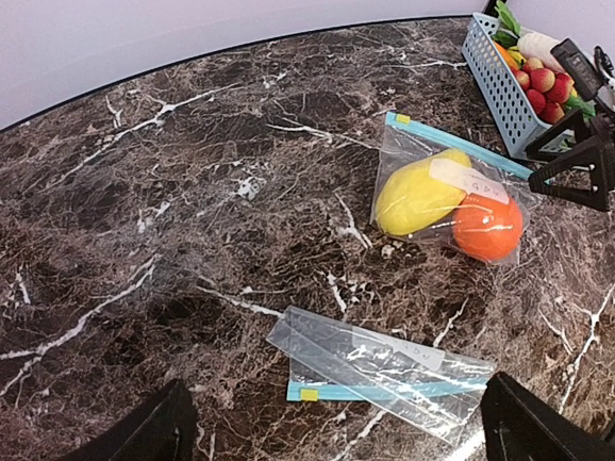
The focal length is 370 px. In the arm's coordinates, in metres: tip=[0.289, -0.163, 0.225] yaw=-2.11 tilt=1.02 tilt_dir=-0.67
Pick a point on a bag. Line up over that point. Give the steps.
Bag: pixel (448, 192)
Spot straight below the gripper: (288, 415)
Error right in the picture ≈ 0.139 m
Error up in the picture ≈ 0.193 m
Picture right, in the arm's axes = (cos(yaw), sin(yaw)) = (cos(-2.11), sin(-2.11)) = (-0.513, -0.858)
Picture up, in the arm's axes = (-sin(yaw), cos(yaw)) = (0.858, -0.513)
Move = error right * picture right + error up * picture up = 0.139 * (-0.513, -0.858) + 0.193 * (0.858, -0.513) = (0.094, -0.218) m
Goal = tip + move = (0.289, -0.163) + (0.094, -0.218) = (0.383, -0.381) m
Distance to move = sqrt(0.094^2 + (-0.218)^2) = 0.237 m
Lined up before the move (within 0.02 m)? 0.237 >= 0.02, so no
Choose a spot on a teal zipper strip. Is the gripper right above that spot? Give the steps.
Teal zipper strip: pixel (438, 141)
Spot straight below the gripper: (288, 415)
Error right in the picture ≈ 0.145 m
Error up in the picture ≈ 0.263 m
Picture right, in the arm's axes = (cos(yaw), sin(yaw)) = (cos(-2.11), sin(-2.11)) = (-0.513, -0.858)
Picture up, in the arm's axes = (-sin(yaw), cos(yaw)) = (0.858, -0.513)
Move = error right * picture right + error up * picture up = 0.145 * (-0.513, -0.858) + 0.263 * (0.858, -0.513) = (0.151, -0.259) m
Goal = tip + move = (0.289, -0.163) + (0.151, -0.259) = (0.440, -0.422) m
Distance to move = sqrt(0.151^2 + (-0.259)^2) = 0.300 m
Lined up (within 0.02 m)? 0.300 >= 0.02, so no
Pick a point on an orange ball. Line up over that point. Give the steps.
Orange ball: pixel (487, 226)
Spot straight below the gripper: (288, 415)
Error right in the picture ≈ 0.183 m
Error up in the picture ≈ 0.164 m
Picture right, in the arm's axes = (cos(yaw), sin(yaw)) = (cos(-2.11), sin(-2.11)) = (-0.513, -0.858)
Picture up, in the arm's axes = (-sin(yaw), cos(yaw)) = (0.858, -0.513)
Move = error right * picture right + error up * picture up = 0.183 * (-0.513, -0.858) + 0.164 * (0.858, -0.513) = (0.047, -0.241) m
Goal = tip + move = (0.289, -0.163) + (0.047, -0.241) = (0.336, -0.404) m
Distance to move = sqrt(0.047^2 + (-0.241)^2) = 0.246 m
Lined up before the move (within 0.02 m)? 0.246 >= 0.02, so no
